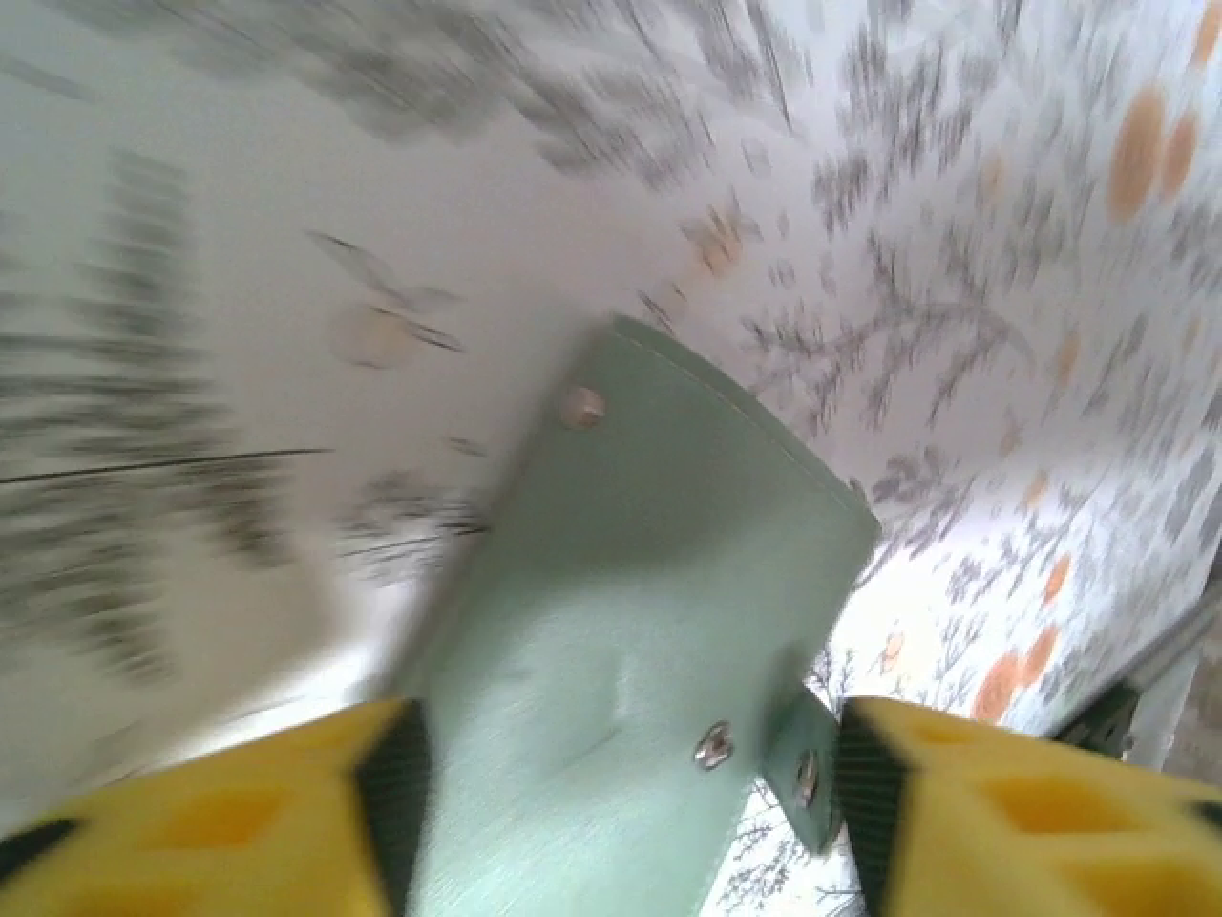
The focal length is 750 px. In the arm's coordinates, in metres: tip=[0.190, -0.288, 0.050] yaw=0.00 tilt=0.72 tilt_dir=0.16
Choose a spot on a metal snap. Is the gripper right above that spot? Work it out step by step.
Metal snap: pixel (583, 405)
Spot straight below the gripper: (517, 643)
Offset right in the image ≈ 0.019 m
Offset up in the image ≈ 0.032 m
Image right, in the arm's axes = (cos(yaw), sin(yaw)) = (cos(0.00), sin(0.00)) = (1.000, 0.000)
Image up, in the arm's axes = (-sin(yaw), cos(yaw)) = (0.000, 1.000)
Move = offset right * image right + offset up * image up = 0.019 * (1.000, 0.000) + 0.032 * (0.000, 1.000) = (0.019, 0.032) m
Target = tip + move = (0.190, -0.288) + (0.019, 0.032) = (0.209, -0.256) m
Length of the move = sqrt(0.019^2 + 0.032^2) = 0.037 m
Lined up (within 0.02 m)? 0.037 >= 0.02, so no
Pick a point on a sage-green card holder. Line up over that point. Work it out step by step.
Sage-green card holder: pixel (631, 612)
Spot straight below the gripper: (517, 643)
Offset right in the image ≈ 0.020 m
Offset up in the image ≈ -0.002 m
Image right, in the arm's axes = (cos(yaw), sin(yaw)) = (cos(0.00), sin(0.00)) = (1.000, 0.000)
Image up, in the arm's axes = (-sin(yaw), cos(yaw)) = (0.000, 1.000)
Move = offset right * image right + offset up * image up = 0.020 * (1.000, 0.000) + (-0.002) * (0.000, 1.000) = (0.020, -0.002) m
Target = tip + move = (0.190, -0.288) + (0.020, -0.002) = (0.210, -0.290) m
Length of the move = sqrt(0.020^2 + (-0.002)^2) = 0.02010 m
Lined up before moving (within 0.02 m)? 0.02010 >= 0.02, so no
